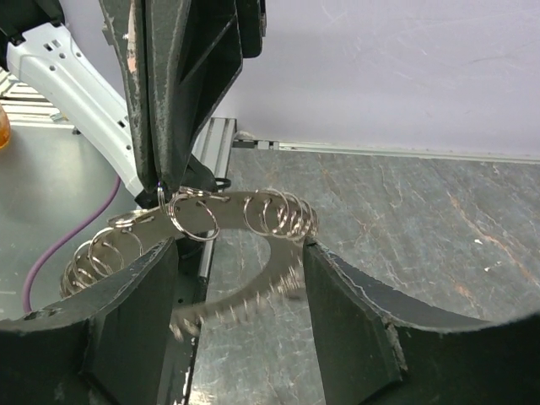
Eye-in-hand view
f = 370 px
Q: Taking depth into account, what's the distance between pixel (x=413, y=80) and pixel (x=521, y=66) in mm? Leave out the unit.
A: 166
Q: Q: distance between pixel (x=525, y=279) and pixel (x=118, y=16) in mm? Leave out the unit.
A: 575
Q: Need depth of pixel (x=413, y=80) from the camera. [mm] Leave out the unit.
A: 652
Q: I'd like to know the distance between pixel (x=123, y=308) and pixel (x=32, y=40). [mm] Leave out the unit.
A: 384
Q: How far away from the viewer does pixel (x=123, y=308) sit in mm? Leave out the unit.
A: 81
